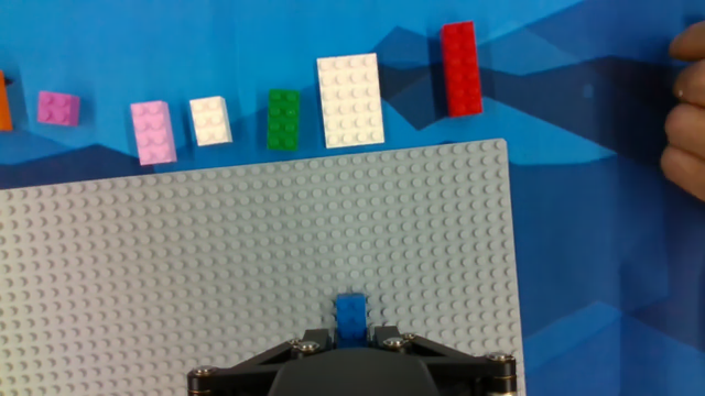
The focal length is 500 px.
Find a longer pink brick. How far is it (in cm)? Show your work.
Pixel: (150, 117)
Edge pixels: (149, 102), (158, 163)
Apparent size = sqrt((158 - 149)^2 + (163 - 102)^2) = 62 px
Real size ≈ 3.2 cm
Distance from the camera = focal length * real size / apparent size = 500 * 3.2 / 62 = 25.8 cm
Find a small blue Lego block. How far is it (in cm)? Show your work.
Pixel: (350, 301)
Edge pixels: (337, 320), (365, 320)
Apparent size = 365 - 337 = 28 px
Real size ≈ 1.5 cm
Distance from the camera = focal length * real size / apparent size = 500 * 1.5 / 28 = 26.8 cm
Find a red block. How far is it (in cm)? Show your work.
Pixel: (461, 66)
Edge pixels: (456, 23), (466, 114)
Apparent size = sqrt((466 - 456)^2 + (114 - 23)^2) = 92 px
Real size ≈ 4.8 cm
Distance from the camera = focal length * real size / apparent size = 500 * 4.8 / 92 = 26.1 cm
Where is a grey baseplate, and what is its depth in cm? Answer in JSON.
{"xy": [172, 270], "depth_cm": 28.1}
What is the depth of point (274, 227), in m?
0.280
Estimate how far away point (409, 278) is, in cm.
28.3
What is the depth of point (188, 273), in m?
0.281
